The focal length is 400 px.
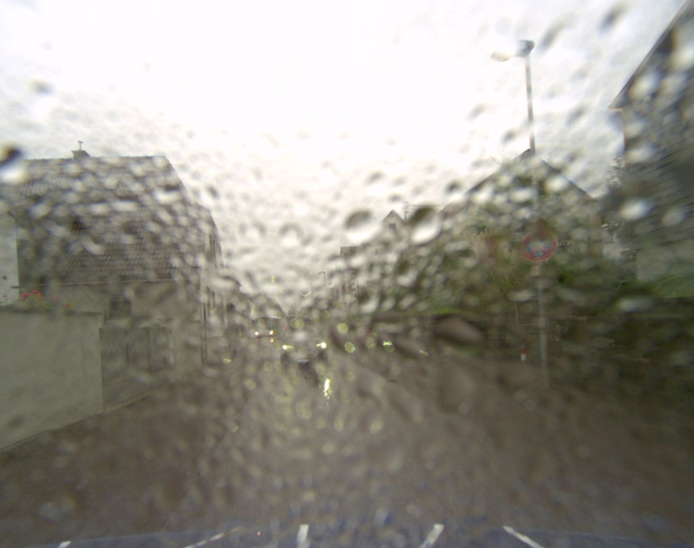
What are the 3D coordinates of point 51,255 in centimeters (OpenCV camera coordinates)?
(-1081, -68, 1366)

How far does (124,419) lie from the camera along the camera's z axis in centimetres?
663

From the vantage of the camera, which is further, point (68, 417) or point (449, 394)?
point (449, 394)

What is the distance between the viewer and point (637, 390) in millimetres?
5749

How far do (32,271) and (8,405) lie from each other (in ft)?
33.5

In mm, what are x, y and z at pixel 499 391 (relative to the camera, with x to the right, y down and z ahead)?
(2917, 2320, 7894)

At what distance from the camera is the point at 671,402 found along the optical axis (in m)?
5.21

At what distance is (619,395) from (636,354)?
67cm

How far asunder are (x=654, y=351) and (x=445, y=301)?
31.7ft

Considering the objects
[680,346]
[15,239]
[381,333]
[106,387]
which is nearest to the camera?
[680,346]

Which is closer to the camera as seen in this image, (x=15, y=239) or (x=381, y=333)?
(x=15, y=239)

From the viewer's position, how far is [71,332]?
5.96 metres

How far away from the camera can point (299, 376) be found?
11.9 meters

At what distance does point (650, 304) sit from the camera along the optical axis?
624 cm

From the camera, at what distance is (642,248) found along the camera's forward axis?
7.68 m

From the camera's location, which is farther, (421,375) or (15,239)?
(15,239)

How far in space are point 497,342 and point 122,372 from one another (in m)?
10.8

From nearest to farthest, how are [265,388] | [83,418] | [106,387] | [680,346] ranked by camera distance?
1. [680,346]
2. [83,418]
3. [106,387]
4. [265,388]

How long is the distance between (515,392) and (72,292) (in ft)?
47.2

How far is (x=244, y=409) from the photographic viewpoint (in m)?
7.52

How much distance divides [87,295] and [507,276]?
566 inches

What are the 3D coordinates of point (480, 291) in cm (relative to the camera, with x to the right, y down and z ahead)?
(448, 69, 1431)

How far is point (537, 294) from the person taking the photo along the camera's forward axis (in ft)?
44.0
